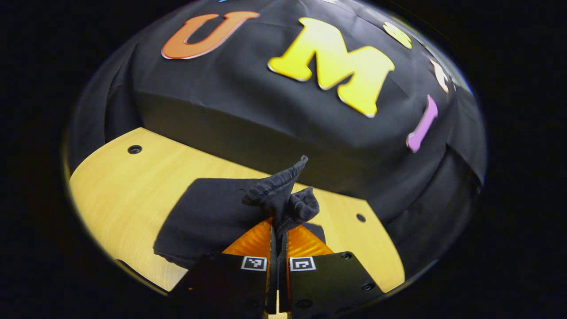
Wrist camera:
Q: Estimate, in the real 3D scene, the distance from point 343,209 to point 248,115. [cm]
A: 45.1
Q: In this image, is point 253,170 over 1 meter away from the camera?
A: Nope.
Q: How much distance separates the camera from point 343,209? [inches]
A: 17.3
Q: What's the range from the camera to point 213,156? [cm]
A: 43.5
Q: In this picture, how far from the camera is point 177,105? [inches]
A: 11.5
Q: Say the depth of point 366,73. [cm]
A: 25.9
